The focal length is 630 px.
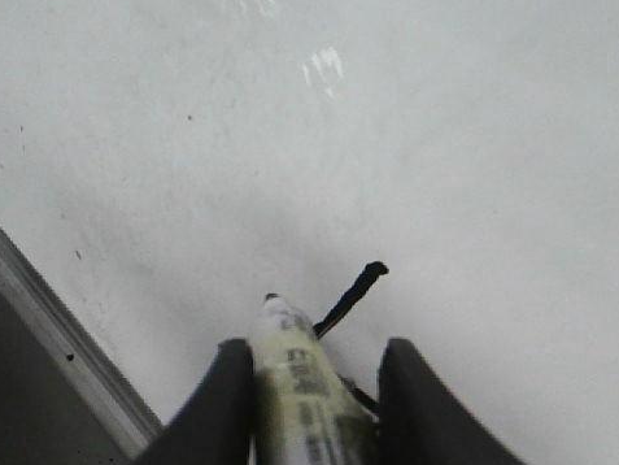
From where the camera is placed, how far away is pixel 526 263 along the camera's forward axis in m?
0.17

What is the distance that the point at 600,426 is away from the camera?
0.532ft

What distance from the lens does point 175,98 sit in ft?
0.73

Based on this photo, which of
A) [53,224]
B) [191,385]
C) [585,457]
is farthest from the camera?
[53,224]

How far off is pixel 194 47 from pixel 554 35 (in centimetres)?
11.7

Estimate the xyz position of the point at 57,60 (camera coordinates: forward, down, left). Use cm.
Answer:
(25.1, -6.7, 9.9)

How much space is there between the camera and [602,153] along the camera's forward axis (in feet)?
0.52

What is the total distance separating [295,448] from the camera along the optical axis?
0.08 m

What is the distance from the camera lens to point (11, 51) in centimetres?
26.5

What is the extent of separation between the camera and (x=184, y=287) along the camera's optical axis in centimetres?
22.6

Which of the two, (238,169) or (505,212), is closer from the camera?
(505,212)

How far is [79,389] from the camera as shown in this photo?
248 millimetres

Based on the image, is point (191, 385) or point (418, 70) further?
point (191, 385)

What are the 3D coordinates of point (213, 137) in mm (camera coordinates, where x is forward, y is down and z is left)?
(215, -32, 33)

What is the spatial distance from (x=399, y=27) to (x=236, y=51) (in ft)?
0.19

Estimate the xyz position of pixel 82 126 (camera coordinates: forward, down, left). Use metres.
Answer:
(0.246, -0.041, 0.087)

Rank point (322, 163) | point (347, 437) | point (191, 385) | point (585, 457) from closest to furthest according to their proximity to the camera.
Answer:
point (347, 437) → point (585, 457) → point (322, 163) → point (191, 385)

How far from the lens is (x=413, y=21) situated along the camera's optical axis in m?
0.18

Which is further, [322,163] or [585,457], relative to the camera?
[322,163]

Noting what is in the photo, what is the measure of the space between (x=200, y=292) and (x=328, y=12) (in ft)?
0.34

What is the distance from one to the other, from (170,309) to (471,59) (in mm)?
134

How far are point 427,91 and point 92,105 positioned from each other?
13.3 cm

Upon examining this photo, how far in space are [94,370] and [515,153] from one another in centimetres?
17.5
